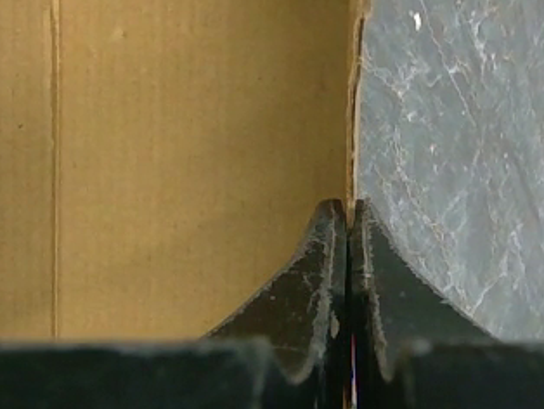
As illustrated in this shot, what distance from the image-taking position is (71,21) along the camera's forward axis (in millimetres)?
193

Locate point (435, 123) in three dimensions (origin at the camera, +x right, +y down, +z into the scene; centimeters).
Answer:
(8.2, -4.0, 33.3)

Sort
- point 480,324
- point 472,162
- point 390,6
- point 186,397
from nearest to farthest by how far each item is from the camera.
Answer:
point 186,397, point 390,6, point 472,162, point 480,324

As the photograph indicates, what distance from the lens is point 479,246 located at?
14.92 inches

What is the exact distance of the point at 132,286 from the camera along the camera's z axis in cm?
20.4

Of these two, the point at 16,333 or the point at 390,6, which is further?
the point at 390,6

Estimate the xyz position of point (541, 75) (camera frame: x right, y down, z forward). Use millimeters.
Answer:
(170, -81, 405)

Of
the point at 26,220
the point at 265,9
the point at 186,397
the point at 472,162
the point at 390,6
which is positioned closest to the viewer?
the point at 186,397

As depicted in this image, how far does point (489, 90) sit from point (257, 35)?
8.79 inches

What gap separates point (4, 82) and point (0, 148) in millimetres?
18

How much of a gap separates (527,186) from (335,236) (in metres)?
0.325

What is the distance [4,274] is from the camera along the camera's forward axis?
0.198m

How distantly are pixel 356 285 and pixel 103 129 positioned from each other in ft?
0.388

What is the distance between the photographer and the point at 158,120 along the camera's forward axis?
193 millimetres

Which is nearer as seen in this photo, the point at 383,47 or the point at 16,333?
the point at 16,333

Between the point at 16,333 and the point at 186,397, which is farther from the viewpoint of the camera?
the point at 16,333

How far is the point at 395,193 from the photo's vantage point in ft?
1.047

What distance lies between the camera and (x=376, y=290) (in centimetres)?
9.5

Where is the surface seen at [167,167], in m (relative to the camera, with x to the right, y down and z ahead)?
(-0.029, -0.011, 0.195)

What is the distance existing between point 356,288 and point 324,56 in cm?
9.1

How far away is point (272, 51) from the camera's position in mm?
180

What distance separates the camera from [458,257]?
0.366 m

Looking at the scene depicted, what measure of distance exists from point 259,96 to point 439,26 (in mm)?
175
